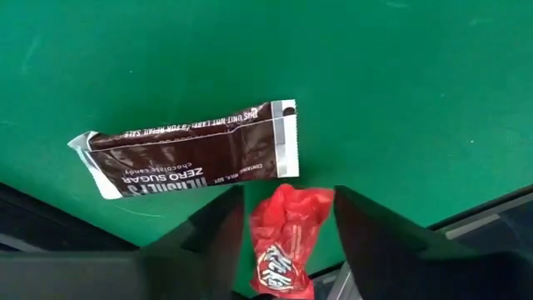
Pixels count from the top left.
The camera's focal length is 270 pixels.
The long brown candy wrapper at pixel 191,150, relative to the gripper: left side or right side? Hmm, left.
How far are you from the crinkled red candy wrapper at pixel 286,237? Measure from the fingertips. Roughly 15 mm.
